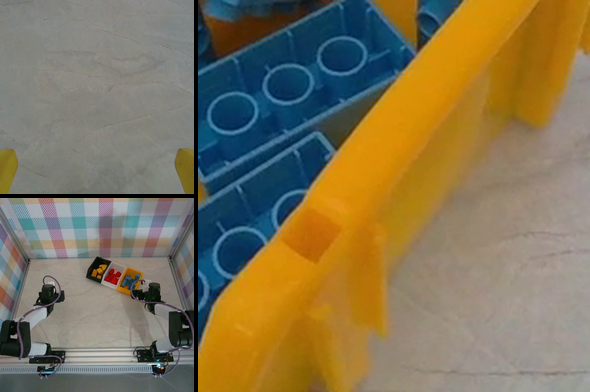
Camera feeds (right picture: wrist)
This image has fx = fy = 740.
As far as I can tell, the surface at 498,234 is 0.19 metres from the camera.
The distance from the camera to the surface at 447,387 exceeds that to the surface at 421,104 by 0.06 metres.
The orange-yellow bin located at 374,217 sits 0.11 metres from the camera.
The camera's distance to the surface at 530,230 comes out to 0.19 metres.
